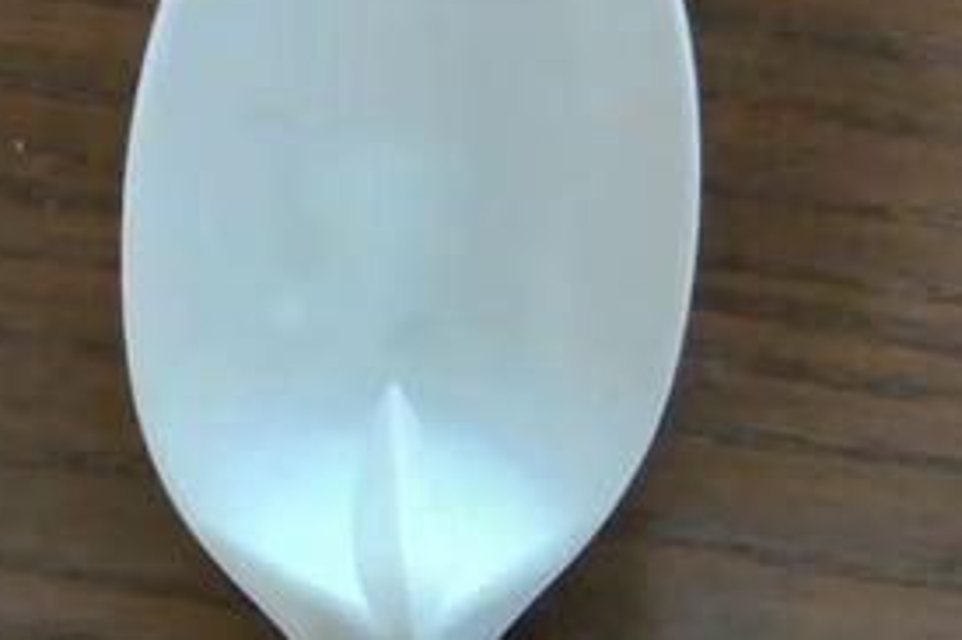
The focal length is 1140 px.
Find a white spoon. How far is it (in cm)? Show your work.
Pixel: (404, 208)
Endpoints: (134, 381), (669, 381)
Apparent span = 669 − 134 = 535 px
Real span ≈ 3.9 cm
Depth = focal length × real span / apparent span = 1140 × 3.9 / 535 = 8.3 cm
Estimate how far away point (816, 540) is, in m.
0.092
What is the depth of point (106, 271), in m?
0.086
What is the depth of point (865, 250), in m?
0.086
